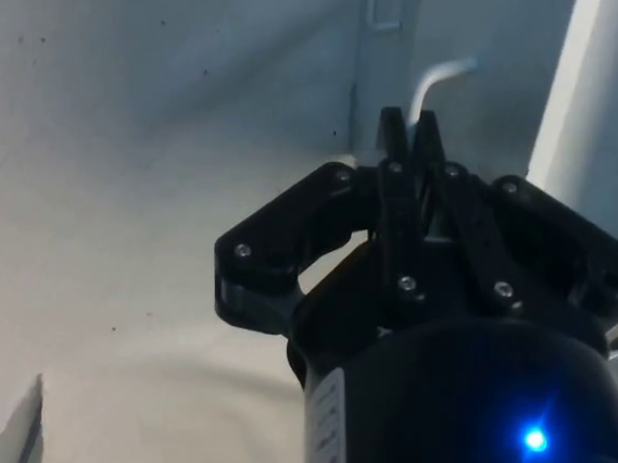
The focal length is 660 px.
Looking through the camera, the spot at pixel (x=114, y=279) is about 578 millimetres away.
The depth of the spot at pixel (x=387, y=65) is 537 millimetres.
The Euclidean distance from the spot at pixel (x=192, y=175) to the spot at pixel (x=387, y=65) measures 185 millimetres.
The estimated depth of the spot at pixel (x=192, y=175) from the camera is 560 millimetres.
The spot at pixel (x=97, y=330) lies at a distance from the spot at pixel (x=21, y=83) of about 238 millimetres.
